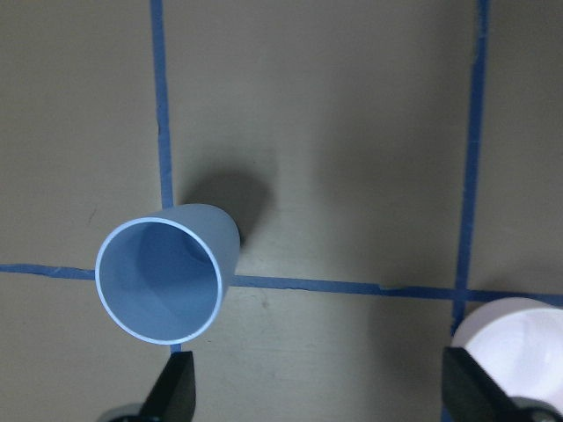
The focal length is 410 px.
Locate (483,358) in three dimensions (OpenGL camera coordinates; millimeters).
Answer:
(149, -109, -305)

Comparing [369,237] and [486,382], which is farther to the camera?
[369,237]

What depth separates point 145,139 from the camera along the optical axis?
299mm

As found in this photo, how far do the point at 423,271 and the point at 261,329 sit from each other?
0.132 meters

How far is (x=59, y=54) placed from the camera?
11.49 inches

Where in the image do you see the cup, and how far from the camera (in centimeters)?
[163,278], 26.4 centimeters

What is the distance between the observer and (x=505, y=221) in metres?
0.286

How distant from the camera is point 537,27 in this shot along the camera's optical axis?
25.7 cm

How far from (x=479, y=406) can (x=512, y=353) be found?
0.225 m

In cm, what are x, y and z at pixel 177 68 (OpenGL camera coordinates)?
(-7.5, 10.1, -28.5)

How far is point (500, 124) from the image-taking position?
0.272 m

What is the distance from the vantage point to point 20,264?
332mm

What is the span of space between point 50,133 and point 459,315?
1.097ft

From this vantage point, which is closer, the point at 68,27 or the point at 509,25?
the point at 509,25

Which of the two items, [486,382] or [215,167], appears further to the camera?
[215,167]

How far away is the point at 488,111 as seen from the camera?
10.68 inches

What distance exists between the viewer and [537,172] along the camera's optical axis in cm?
27.6

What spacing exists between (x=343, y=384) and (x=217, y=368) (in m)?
0.103
